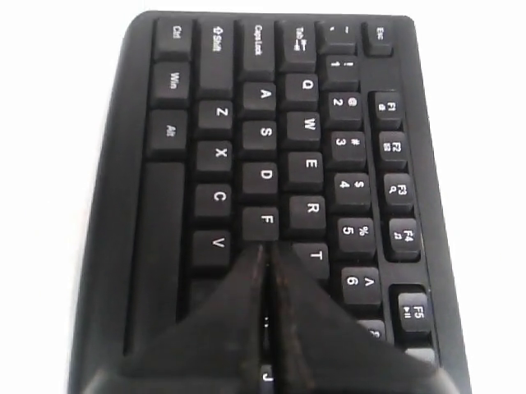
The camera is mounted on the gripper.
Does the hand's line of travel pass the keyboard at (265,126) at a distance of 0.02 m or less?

nope

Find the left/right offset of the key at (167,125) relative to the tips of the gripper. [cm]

4.1 cm to the left

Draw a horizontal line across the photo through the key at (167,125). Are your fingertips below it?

yep

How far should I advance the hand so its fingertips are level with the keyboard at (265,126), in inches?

2.7 in

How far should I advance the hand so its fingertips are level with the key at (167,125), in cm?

6.9 cm

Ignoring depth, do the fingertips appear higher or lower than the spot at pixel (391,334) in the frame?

higher

